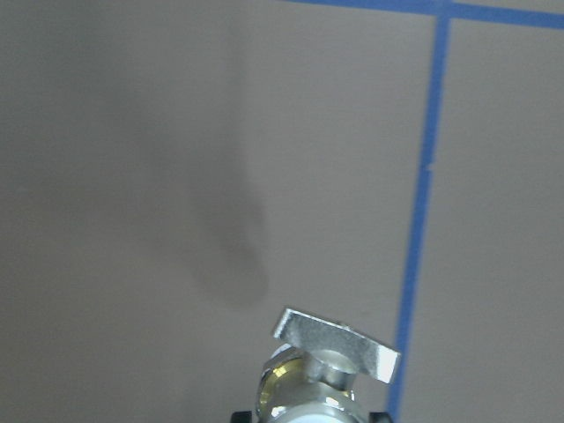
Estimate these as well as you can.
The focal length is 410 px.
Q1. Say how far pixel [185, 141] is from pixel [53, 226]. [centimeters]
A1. 10.1 cm

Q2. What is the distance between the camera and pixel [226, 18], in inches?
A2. 10.2 in

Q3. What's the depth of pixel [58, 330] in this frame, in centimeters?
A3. 26.6 cm

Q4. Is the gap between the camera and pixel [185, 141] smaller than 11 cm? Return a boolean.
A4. false

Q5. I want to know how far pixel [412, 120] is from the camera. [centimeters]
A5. 26.6 cm

